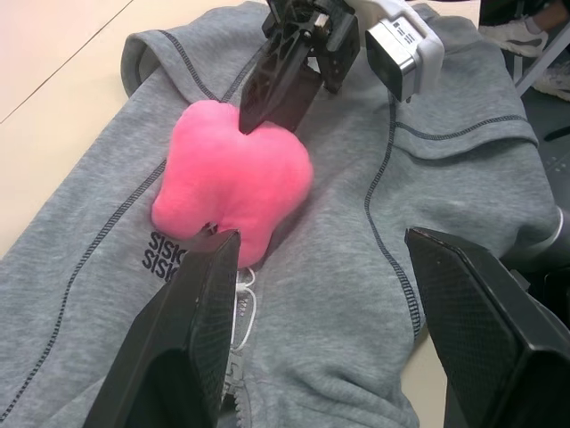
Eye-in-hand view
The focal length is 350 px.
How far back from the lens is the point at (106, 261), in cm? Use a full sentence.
In this image, the depth of the point at (106, 261) is roughly 20 cm.

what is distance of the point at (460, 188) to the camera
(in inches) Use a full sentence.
The point at (460, 188) appears at a camera distance of 10 in.

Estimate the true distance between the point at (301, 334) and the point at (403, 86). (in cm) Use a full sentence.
A string stretched from the point at (301, 334) to the point at (403, 86) would measure 15 cm.

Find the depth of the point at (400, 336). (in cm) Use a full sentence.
The point at (400, 336) sits 18 cm from the camera.

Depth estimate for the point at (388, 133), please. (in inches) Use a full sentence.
The distance from the camera to the point at (388, 133) is 10 in.

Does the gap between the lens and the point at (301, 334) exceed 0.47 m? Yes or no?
No.

